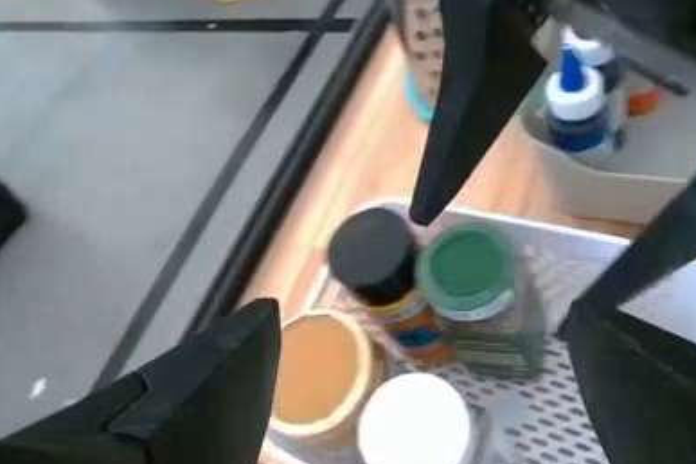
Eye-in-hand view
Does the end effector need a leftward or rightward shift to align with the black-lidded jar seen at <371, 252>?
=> left
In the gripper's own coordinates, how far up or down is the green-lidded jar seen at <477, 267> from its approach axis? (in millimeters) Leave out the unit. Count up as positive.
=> -48
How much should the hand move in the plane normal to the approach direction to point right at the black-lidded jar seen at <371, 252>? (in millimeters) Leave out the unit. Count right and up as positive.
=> [-13, -51]
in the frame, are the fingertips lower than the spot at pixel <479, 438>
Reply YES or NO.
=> NO
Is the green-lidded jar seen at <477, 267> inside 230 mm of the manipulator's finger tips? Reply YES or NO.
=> YES
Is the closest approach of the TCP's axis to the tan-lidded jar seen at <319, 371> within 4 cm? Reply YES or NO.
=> NO
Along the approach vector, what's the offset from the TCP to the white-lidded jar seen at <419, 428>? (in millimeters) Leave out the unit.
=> 90
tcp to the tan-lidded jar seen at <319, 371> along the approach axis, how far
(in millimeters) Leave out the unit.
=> 121
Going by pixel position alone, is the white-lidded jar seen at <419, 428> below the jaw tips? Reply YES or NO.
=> YES
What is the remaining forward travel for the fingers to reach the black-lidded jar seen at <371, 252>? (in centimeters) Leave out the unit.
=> 16.2
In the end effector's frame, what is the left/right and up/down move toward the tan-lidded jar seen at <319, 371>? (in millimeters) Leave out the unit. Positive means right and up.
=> [-35, -90]
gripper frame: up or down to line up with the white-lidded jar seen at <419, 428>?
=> down
